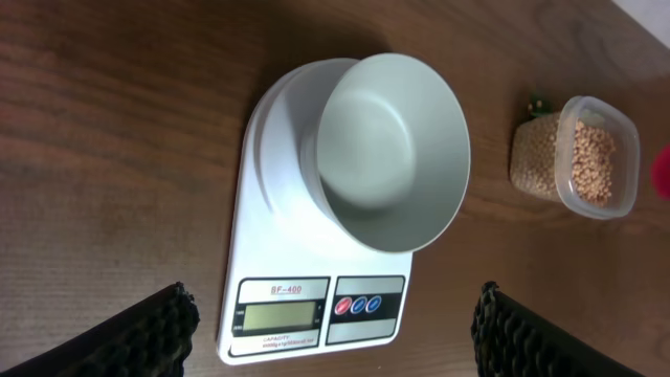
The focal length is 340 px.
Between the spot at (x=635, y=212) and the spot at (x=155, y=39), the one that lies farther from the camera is the spot at (x=635, y=212).
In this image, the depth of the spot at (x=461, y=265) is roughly 35.7 cm.
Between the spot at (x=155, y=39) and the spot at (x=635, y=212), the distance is 73.8 cm.
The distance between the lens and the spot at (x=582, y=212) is 35.2 cm.
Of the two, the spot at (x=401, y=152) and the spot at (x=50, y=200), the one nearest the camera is the spot at (x=50, y=200).
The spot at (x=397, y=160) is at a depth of 25.9 cm.
